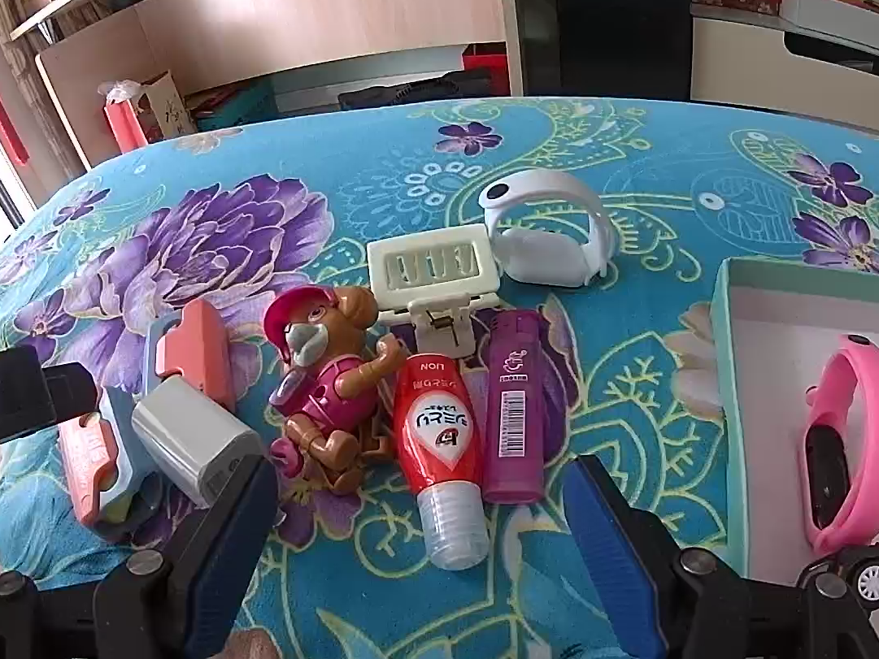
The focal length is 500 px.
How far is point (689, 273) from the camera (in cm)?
20.4
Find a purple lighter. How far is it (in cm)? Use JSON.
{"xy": [515, 392], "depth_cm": 17.0}
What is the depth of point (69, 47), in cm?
100.0
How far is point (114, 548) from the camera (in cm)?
15.5
